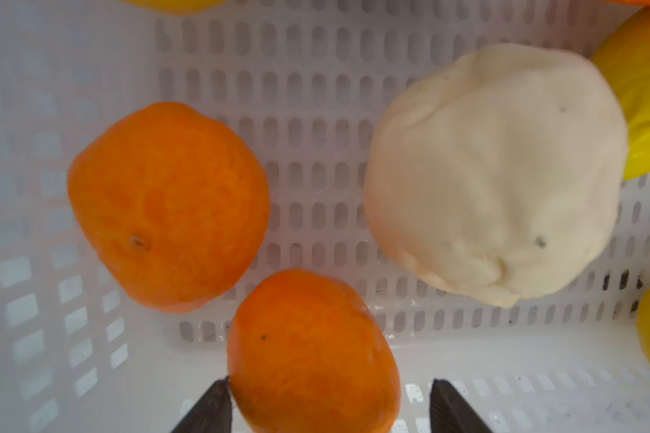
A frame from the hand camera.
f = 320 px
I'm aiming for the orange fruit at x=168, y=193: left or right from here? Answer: left
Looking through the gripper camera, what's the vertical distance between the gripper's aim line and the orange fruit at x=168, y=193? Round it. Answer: up by 6 centimeters
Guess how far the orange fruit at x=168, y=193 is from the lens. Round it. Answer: 8 centimeters
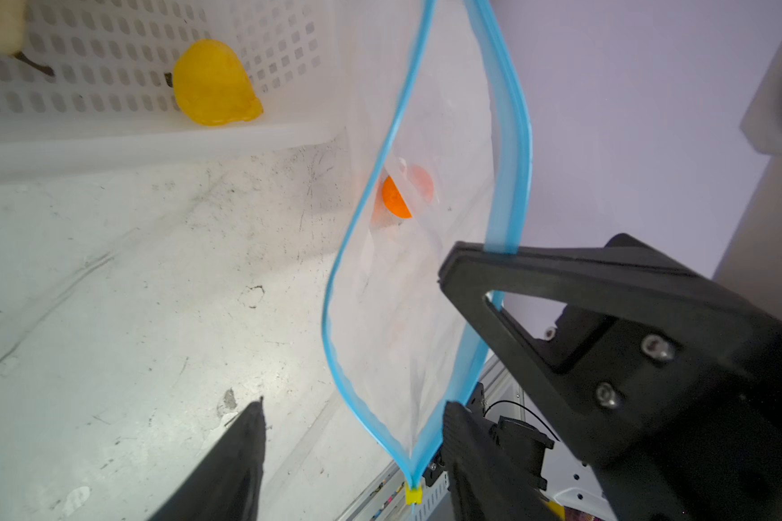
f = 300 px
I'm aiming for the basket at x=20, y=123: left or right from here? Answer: left
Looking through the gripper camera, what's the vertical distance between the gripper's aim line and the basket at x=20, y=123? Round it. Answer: up by 7 centimeters
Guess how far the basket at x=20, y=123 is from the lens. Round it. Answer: 18 centimeters
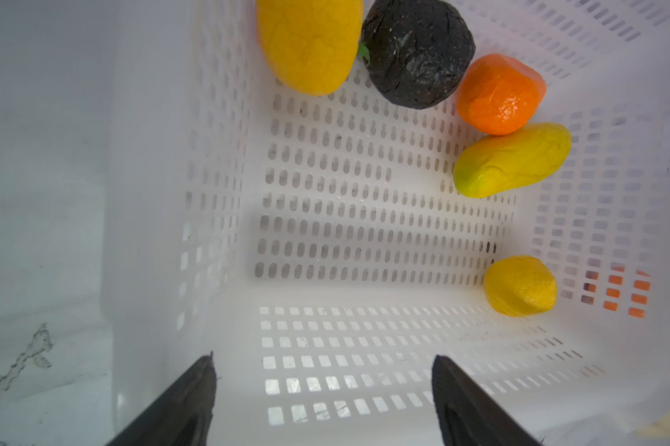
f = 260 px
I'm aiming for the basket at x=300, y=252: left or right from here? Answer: left
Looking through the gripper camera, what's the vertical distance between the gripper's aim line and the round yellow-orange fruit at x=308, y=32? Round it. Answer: up by 11 centimeters
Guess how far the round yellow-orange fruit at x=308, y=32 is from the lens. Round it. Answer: 14 centimeters
